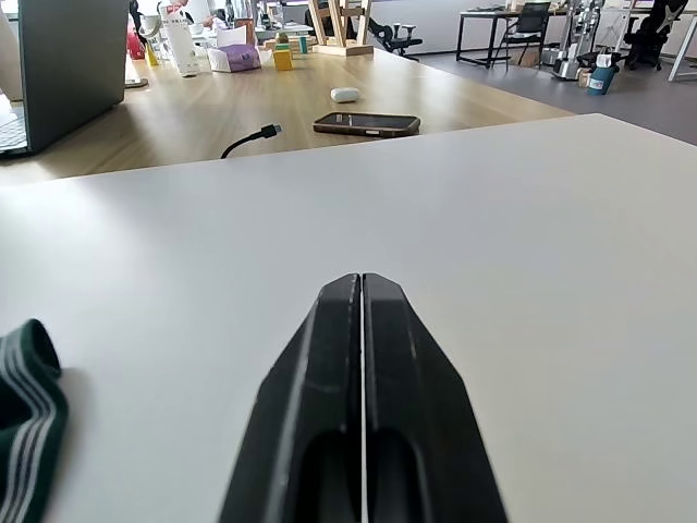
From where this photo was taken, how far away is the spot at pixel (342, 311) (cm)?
7.5
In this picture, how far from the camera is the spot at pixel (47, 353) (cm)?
15.3
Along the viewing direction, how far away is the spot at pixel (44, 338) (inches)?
6.1
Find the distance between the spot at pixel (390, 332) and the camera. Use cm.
6.9
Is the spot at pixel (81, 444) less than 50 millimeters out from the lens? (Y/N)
N.
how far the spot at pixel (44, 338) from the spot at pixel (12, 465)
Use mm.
60
